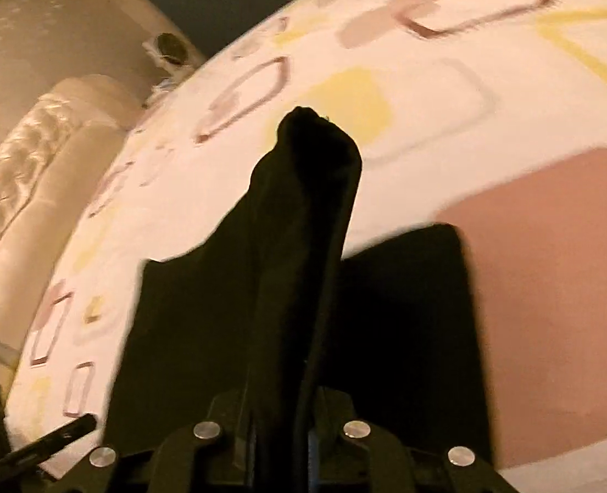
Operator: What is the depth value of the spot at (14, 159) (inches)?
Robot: About 43 in.
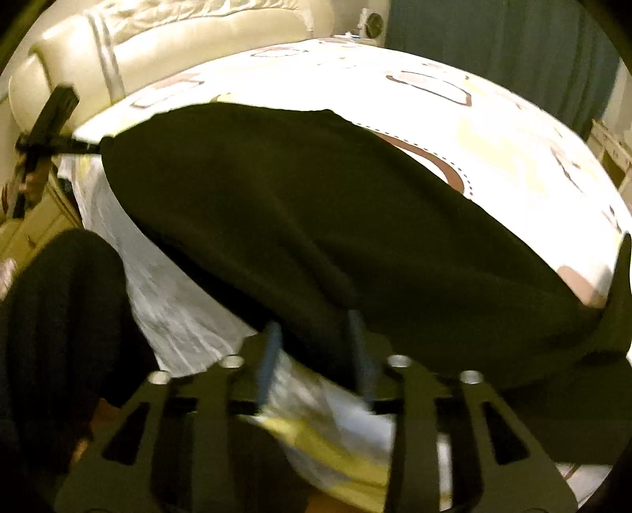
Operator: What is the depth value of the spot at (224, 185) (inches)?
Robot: About 7 in.
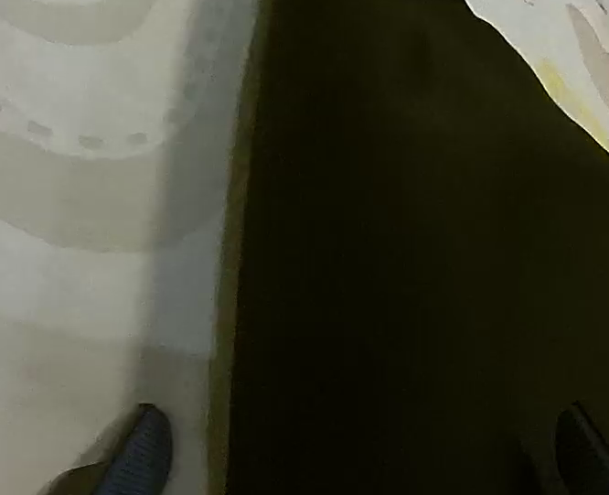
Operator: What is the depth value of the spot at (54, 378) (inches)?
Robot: About 4 in.
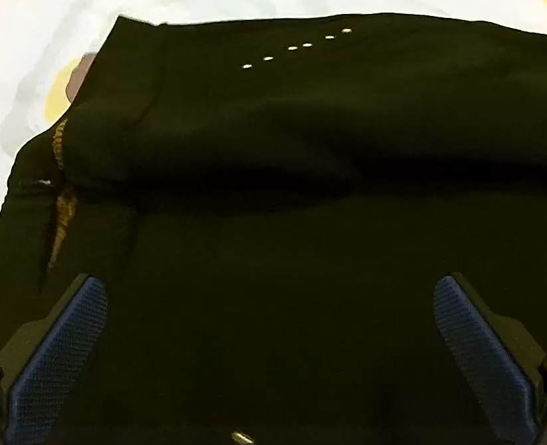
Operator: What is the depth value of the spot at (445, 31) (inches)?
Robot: About 10 in.
